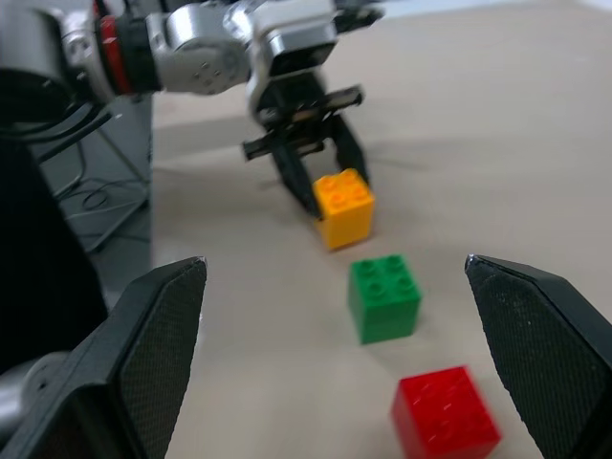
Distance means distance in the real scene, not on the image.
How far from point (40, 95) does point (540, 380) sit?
299 mm

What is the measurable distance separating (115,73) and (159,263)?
0.445 feet

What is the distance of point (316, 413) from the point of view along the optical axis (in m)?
0.180

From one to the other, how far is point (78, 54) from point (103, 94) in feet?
0.091

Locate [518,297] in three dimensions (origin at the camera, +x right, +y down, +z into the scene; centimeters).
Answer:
(4.5, 1.5, 7.8)

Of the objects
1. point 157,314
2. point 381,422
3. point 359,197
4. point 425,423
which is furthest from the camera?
point 359,197

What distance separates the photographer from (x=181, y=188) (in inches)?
12.65

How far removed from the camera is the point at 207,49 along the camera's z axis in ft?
0.851

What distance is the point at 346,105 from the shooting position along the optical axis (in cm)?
27.7

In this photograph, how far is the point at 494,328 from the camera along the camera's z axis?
88 millimetres

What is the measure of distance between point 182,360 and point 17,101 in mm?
254

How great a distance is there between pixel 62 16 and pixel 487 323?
30.8 centimetres

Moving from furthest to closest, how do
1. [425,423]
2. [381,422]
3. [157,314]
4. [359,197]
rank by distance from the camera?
[359,197] → [381,422] → [425,423] → [157,314]

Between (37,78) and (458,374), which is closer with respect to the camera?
(458,374)

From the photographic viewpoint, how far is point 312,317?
8.67 inches

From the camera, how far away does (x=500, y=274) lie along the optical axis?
85 millimetres

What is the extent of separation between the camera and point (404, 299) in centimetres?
18.2

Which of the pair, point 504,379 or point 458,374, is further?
point 458,374

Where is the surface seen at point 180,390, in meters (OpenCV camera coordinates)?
(-0.025, 0.034, 0.078)

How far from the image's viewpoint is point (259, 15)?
0.213m

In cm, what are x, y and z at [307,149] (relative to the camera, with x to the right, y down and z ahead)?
(0.5, -6.2, 29.8)

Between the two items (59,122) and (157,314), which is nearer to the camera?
(157,314)
